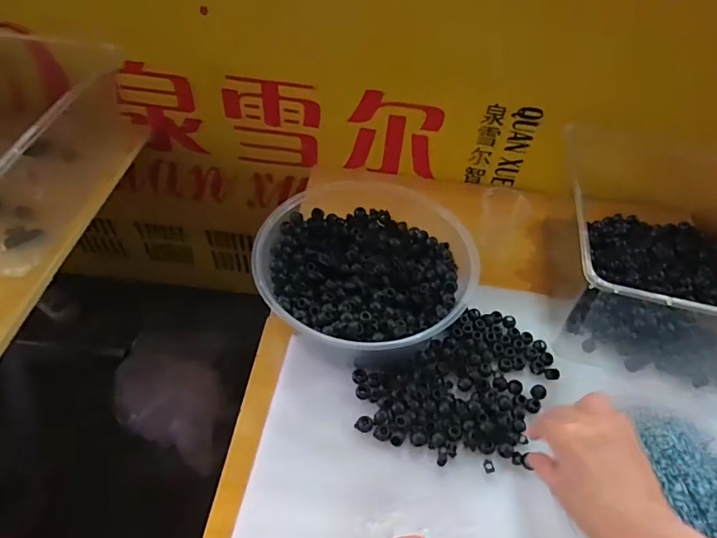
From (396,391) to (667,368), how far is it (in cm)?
32.6

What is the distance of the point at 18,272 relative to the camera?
1.852 feet

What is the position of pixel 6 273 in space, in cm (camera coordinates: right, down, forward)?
(-42.0, 0.5, 56.2)

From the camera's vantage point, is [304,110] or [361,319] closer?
[361,319]

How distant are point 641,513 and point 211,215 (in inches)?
39.99

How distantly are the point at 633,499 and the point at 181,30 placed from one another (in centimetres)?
75.1

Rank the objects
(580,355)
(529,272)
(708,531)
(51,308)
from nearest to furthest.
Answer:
(708,531) → (580,355) → (529,272) → (51,308)

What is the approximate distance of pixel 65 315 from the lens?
4.425 feet

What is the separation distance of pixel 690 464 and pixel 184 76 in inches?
31.49

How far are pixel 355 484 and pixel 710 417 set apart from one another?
396 millimetres

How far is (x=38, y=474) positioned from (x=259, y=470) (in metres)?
0.712

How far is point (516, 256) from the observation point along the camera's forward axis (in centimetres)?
69.9

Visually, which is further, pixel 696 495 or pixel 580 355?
pixel 580 355

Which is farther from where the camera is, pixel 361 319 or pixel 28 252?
pixel 28 252

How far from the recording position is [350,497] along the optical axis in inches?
17.61

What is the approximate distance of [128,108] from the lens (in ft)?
2.461

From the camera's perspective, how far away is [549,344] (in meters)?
0.558

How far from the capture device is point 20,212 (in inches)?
24.73

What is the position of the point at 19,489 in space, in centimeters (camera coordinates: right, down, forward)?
(-64.4, 41.9, 89.4)

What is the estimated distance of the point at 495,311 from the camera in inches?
23.03

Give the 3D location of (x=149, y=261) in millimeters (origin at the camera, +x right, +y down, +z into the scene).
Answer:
(-533, -20, 1192)

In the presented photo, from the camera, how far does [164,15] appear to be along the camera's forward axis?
2.136 feet

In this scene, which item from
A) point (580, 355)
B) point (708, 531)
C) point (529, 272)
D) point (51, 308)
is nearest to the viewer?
point (708, 531)
